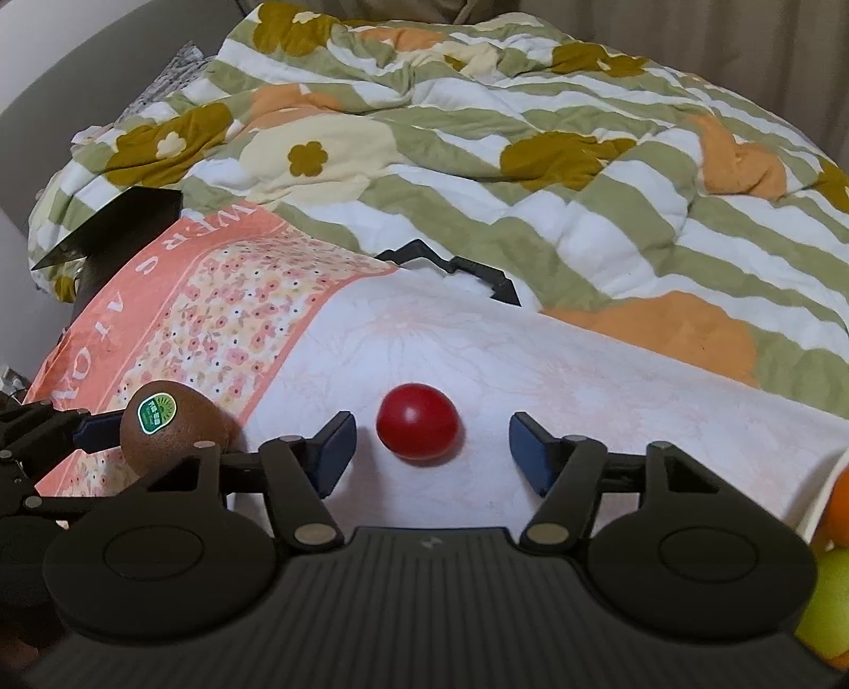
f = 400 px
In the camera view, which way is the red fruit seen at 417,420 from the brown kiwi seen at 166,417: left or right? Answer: right
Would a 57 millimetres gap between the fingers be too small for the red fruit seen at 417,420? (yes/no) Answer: No
